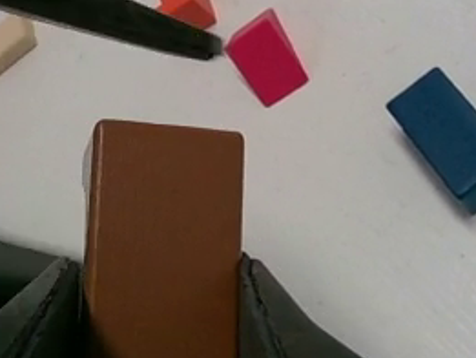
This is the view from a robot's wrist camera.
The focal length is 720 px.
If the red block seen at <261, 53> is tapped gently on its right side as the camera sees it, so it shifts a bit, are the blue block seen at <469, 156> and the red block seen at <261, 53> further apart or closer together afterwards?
Further apart.
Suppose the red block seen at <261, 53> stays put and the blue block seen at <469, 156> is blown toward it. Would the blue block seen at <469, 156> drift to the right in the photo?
No.
